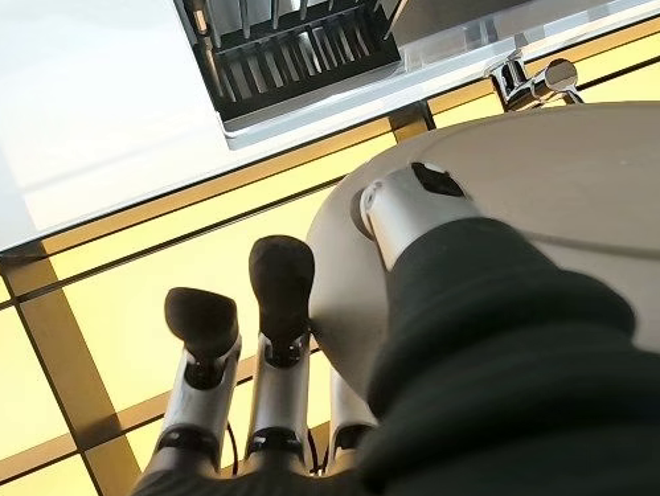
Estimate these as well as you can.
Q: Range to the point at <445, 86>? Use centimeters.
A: approx. 51.4 centimeters
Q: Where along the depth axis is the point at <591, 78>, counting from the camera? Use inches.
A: approx. 26.3 inches
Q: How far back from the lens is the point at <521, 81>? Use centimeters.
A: approx. 49.9 centimeters
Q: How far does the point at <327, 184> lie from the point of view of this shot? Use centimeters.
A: approx. 59.6 centimeters
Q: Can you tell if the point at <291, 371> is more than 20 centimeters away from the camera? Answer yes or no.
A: no
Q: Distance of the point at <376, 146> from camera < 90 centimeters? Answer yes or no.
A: yes
